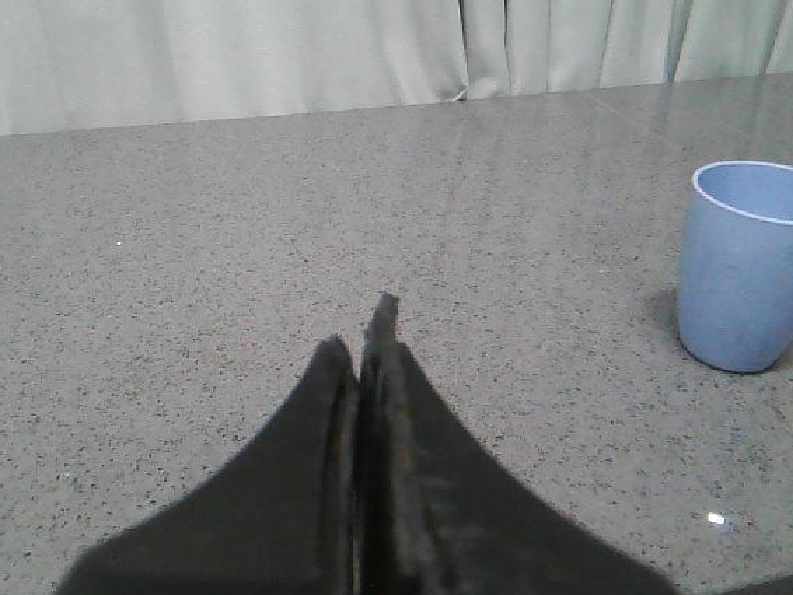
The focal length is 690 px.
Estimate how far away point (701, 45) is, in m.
0.89
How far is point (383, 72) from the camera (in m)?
0.82
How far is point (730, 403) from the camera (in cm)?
38.0
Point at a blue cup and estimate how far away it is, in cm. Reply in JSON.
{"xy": [750, 266], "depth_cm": 35.7}
